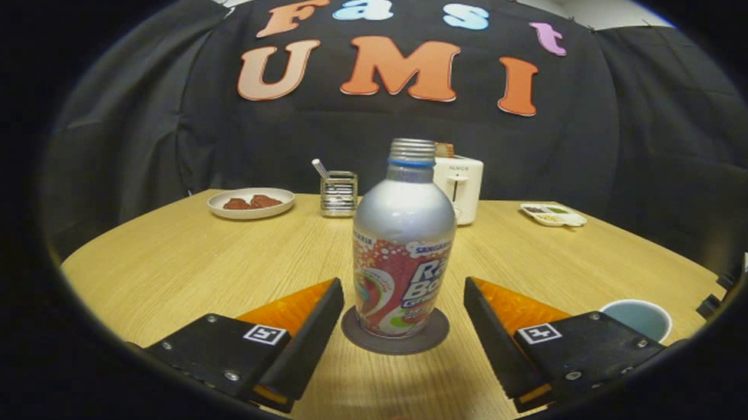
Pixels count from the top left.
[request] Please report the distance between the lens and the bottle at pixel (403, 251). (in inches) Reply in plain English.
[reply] Looking through the camera, the bottle at pixel (403, 251) is about 5.4 inches away.
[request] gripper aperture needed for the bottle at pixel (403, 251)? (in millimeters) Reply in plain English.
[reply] The real-world width of the bottle at pixel (403, 251) is close to 61 millimeters.
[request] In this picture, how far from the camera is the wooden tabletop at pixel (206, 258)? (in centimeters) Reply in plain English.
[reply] The camera sees the wooden tabletop at pixel (206, 258) at a depth of 26.1 centimeters.
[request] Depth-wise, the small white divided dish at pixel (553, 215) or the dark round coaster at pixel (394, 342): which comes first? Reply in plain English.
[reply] The nearer to the camera, of the small white divided dish at pixel (553, 215) and the dark round coaster at pixel (394, 342), is the dark round coaster.
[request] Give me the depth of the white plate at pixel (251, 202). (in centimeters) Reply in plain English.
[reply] From where the picture was taken, the white plate at pixel (251, 202) is about 50.3 centimeters away.
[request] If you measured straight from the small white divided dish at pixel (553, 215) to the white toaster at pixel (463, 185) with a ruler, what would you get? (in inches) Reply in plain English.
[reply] The distance from the small white divided dish at pixel (553, 215) to the white toaster at pixel (463, 185) is 10.1 inches.
